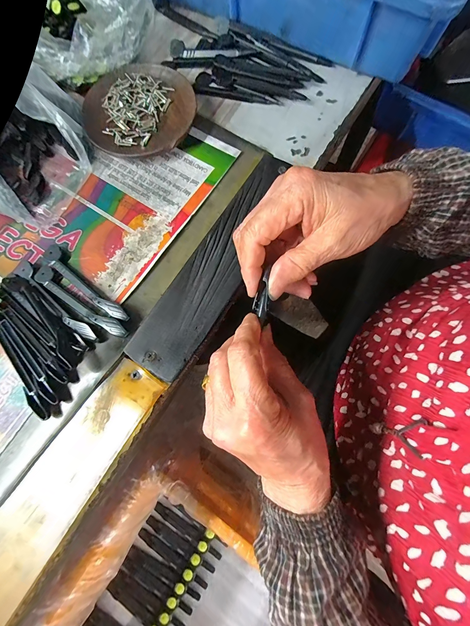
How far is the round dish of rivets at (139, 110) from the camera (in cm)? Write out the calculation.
Endpoints: (81, 110), (196, 110)
Physical span ≈ 12.0 cm
Span in pixels = 196 − 81 = 115 px
Focal length ≈ 280 px
Distance = focal length × physical span ÷ span in pixels = 280 × 12.0 ÷ 115 = 29.2 cm
